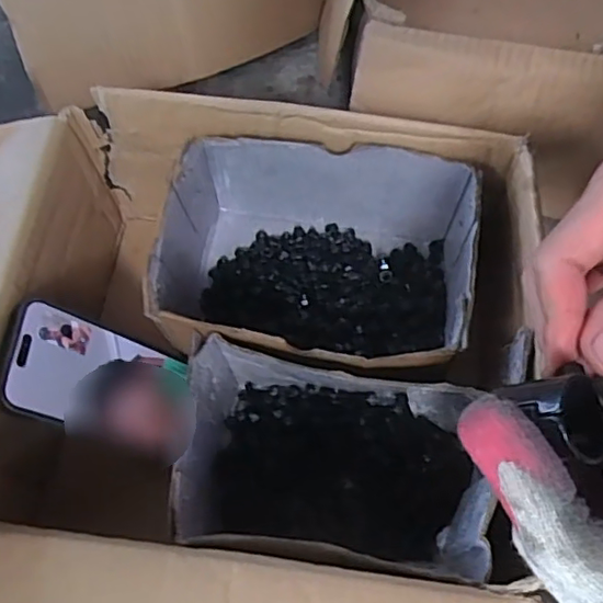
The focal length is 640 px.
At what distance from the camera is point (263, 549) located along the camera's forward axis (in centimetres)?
33.3

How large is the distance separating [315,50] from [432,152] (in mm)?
273

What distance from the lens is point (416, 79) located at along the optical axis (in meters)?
0.493

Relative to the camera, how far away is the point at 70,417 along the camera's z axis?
1.258 ft

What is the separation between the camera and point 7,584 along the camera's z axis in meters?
0.299

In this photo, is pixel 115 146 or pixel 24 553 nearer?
pixel 24 553

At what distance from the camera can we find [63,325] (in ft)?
1.306

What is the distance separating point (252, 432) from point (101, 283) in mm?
176

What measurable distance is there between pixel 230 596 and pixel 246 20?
52.3cm

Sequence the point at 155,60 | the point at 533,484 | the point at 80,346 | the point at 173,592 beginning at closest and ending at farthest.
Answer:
1. the point at 533,484
2. the point at 173,592
3. the point at 80,346
4. the point at 155,60

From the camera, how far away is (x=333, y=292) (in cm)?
49.1

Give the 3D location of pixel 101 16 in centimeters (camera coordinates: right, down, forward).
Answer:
(-17.9, -25.5, 57.4)

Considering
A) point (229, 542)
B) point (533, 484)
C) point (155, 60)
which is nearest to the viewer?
point (533, 484)

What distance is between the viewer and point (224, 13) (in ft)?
1.999

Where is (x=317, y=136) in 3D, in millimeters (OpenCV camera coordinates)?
(11, -119, 462)

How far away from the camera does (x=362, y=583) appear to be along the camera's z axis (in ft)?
0.984

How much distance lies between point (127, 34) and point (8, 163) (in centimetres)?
22.3

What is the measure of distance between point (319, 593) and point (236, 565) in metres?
0.041

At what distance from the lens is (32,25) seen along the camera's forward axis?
559mm

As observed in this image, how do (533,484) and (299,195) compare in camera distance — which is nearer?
(533,484)

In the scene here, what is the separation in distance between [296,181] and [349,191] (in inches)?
1.63

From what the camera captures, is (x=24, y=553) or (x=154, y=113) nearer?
(x=24, y=553)

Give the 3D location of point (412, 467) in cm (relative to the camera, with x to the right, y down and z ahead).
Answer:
(7.5, 11.2, 43.1)
